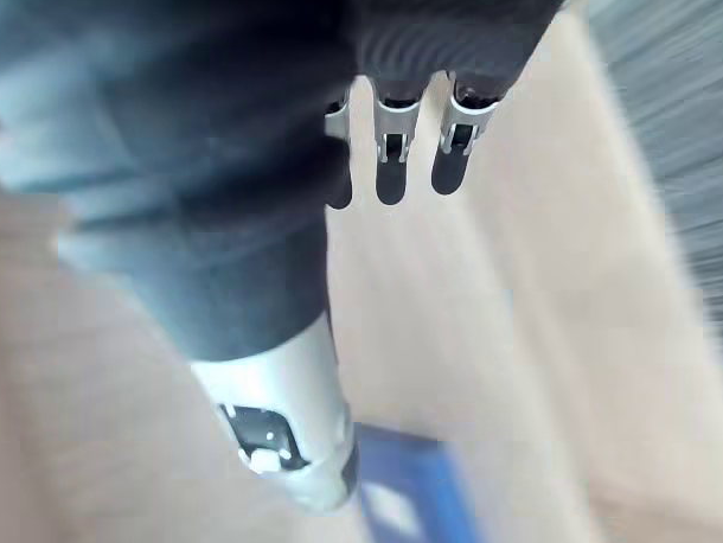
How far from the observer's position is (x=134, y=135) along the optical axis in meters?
0.043

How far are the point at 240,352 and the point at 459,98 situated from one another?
0.361 ft

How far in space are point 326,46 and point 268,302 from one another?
3.9 centimetres

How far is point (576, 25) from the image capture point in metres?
0.571

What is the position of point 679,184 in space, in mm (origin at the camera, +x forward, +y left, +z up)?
(528, -453, 124)

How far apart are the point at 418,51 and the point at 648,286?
615 mm

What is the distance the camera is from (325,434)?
69mm

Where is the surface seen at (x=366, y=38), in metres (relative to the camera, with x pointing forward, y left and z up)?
(0.062, -0.001, 0.039)

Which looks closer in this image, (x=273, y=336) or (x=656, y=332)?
(x=273, y=336)

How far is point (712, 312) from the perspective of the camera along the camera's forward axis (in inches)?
20.72

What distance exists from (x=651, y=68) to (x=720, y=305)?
0.350 m

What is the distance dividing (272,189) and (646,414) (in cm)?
70.7

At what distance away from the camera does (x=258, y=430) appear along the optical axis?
6.6 cm

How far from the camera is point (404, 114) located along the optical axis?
0.147 metres

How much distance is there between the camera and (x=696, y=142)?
0.505m

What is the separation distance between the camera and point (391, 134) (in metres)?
0.158

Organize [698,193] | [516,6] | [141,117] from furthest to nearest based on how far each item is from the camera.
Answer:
[698,193], [516,6], [141,117]

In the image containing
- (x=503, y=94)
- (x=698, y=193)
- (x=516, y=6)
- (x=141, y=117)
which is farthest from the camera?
(x=698, y=193)

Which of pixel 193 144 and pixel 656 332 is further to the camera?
pixel 656 332

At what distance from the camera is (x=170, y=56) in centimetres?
4.1

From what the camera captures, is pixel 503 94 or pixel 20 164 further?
pixel 503 94

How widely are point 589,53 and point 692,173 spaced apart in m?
0.233

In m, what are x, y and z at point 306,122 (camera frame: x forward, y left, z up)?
(0.052, 0.008, 0.021)
